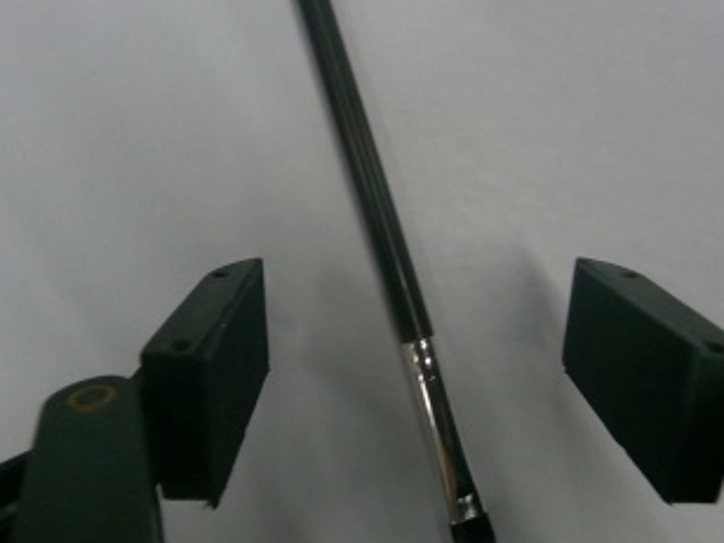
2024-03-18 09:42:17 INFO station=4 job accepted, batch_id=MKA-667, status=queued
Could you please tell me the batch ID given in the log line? MKA-667
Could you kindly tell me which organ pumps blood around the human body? The heart
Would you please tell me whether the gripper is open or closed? It is open.
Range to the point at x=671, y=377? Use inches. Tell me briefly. Roughly 2.7 in from the viewpoint.
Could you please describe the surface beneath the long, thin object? A plain, pale grey or white surface
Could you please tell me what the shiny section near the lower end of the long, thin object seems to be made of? It seems to be made of silvery metal.
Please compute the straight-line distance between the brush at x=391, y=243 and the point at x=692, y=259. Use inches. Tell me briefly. Around 2.7 in.
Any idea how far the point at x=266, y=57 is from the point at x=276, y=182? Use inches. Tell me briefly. Roughly 1.1 in in a straight line.
